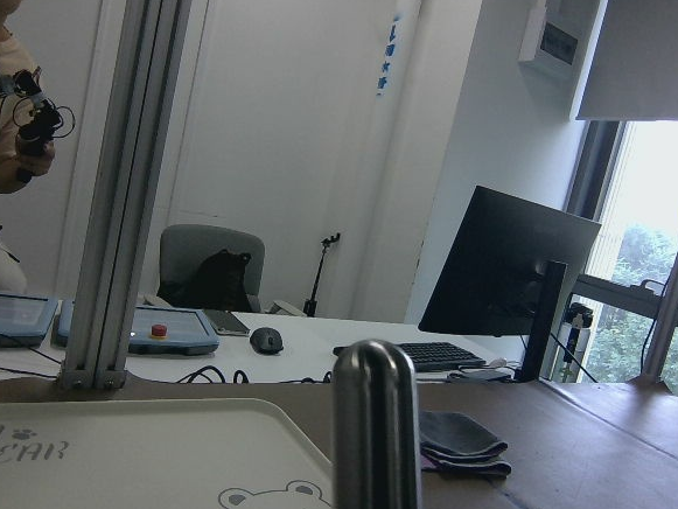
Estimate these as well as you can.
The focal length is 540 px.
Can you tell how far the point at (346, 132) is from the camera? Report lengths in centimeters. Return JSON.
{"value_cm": 295.2}
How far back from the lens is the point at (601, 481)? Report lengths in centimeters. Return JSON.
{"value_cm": 67.9}
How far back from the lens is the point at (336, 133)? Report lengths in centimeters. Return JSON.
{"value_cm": 292.9}
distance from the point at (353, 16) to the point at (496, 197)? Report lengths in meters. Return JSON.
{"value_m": 2.071}
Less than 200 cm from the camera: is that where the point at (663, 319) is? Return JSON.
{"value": true}
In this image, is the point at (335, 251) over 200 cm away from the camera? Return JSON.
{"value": true}
